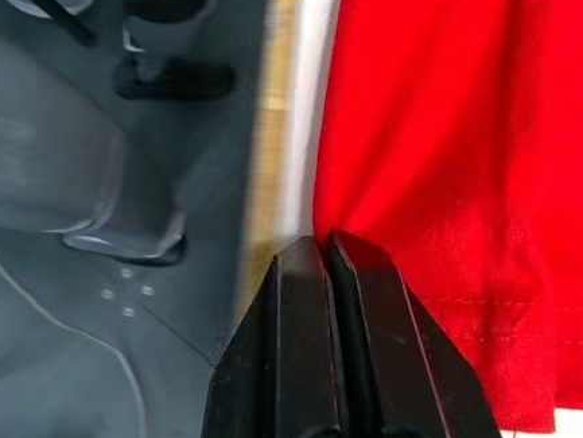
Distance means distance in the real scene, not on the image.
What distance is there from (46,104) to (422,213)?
0.762 ft

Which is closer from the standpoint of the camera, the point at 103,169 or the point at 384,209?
the point at 384,209

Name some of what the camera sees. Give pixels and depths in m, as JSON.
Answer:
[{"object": "t-shirt", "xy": [537, 103], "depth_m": 0.102}]

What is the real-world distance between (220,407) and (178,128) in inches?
33.08

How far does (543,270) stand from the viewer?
0.097 metres

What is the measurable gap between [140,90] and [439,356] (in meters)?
0.845

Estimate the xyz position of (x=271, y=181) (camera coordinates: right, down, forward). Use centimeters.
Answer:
(-0.4, -0.7, 9.4)

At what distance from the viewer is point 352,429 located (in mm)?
63

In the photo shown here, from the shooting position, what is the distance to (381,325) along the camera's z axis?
69 millimetres

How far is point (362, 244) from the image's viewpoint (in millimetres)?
85

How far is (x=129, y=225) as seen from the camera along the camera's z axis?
0.380m

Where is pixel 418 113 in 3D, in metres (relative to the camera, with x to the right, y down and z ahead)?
(0.024, -0.020, 0.101)

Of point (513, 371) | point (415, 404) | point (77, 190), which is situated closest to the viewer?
point (415, 404)

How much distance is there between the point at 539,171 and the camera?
0.330 ft

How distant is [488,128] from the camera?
0.103 m

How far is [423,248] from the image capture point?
9.8 centimetres

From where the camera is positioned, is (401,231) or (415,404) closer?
(415,404)
